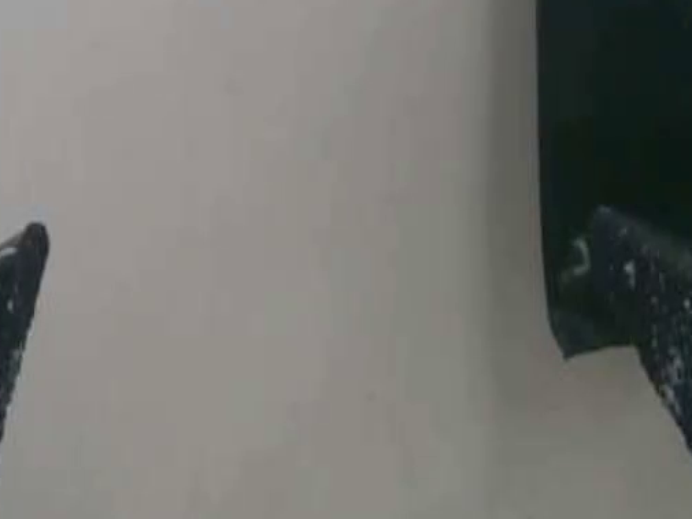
- depth of the surface at x=330, y=106: 48.3 cm.
- the surface at x=73, y=222 depth from viewpoint: 49.8 cm.
- distance between the surface at x=48, y=193 and the surface at x=330, y=106: 22.2 cm.
- range to the surface at x=325, y=185: 50.4 cm.
- the surface at x=450, y=160 ↔ the surface at x=419, y=217 distance: 3.9 cm.
- Distance (the surface at x=73, y=222, the surface at x=300, y=241): 17.8 cm.
- camera depth of the surface at x=419, y=217: 51.7 cm.
- the surface at x=300, y=241 depth (from camera): 51.8 cm.
